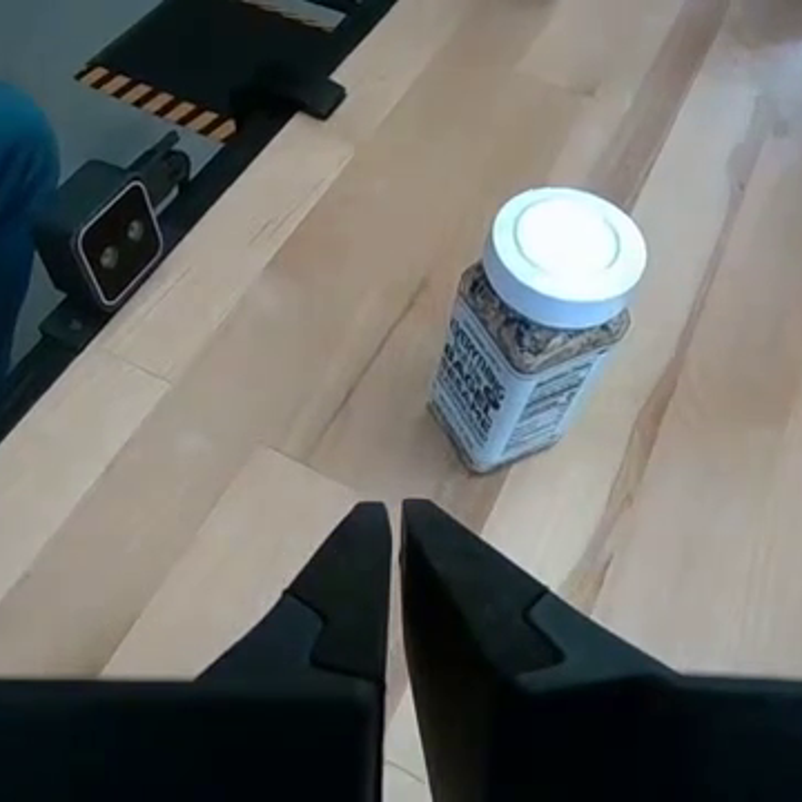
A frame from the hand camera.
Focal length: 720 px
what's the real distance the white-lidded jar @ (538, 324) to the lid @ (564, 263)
Taking depth into account, the white-lidded jar @ (538, 324) and the lid @ (564, 263) are 1.8 centimeters apart.
